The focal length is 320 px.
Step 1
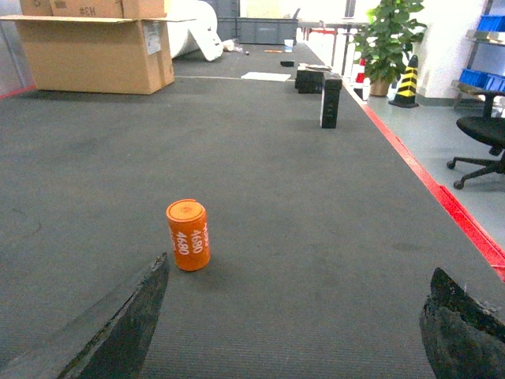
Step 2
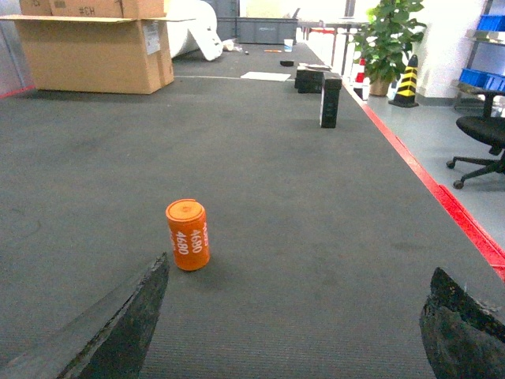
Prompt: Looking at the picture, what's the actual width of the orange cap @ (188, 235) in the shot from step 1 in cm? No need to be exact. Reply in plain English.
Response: Probably around 4 centimeters.

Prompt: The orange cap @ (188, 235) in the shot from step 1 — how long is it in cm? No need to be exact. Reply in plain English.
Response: 9 centimeters, roughly.

